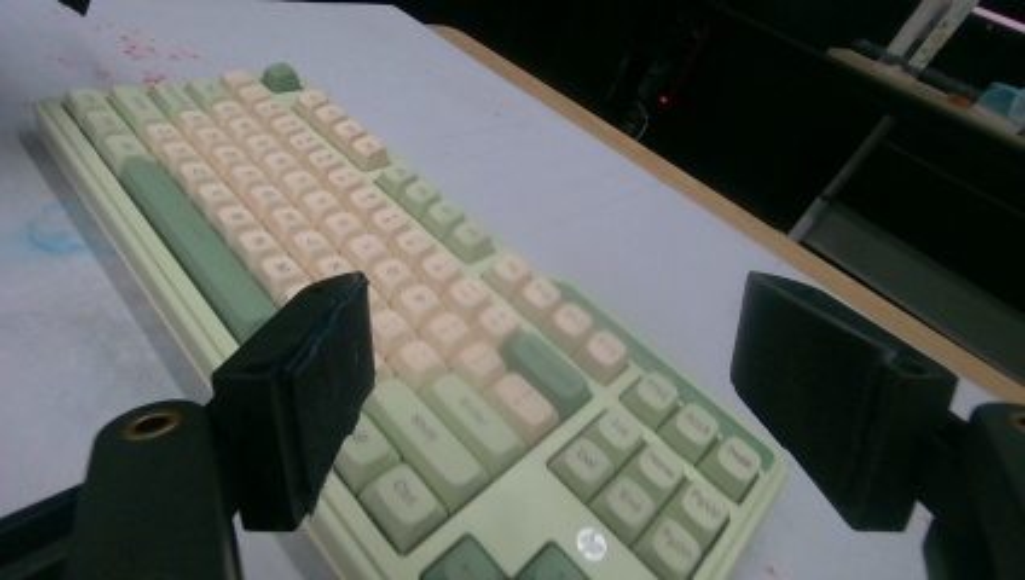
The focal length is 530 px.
- Determine the physical width of the Ctrl key at pixel (x=400, y=501). Report lengths in centimetres. Tell me briefly.
- Something like 1.6 cm.
- I'm trying to figure out if the keyboard at pixel (x=545, y=460) or the Ctrl key at pixel (x=400, y=501) is closer to the camera. Which? Answer in a sentence.
- It looks like the Ctrl key is nearer.
- Please tell me the depth of the green space bar at pixel (x=233, y=293) as seen from the camera. Report lengths in centimetres. Answer in a sentence.
- Its depth is about 19.7 cm.
- I'd like to know the distance between the Ctrl key at pixel (x=400, y=501) and the keyboard at pixel (x=545, y=460). Report lengths in centimetres. Tell me briefly.
- About 5.4 cm.
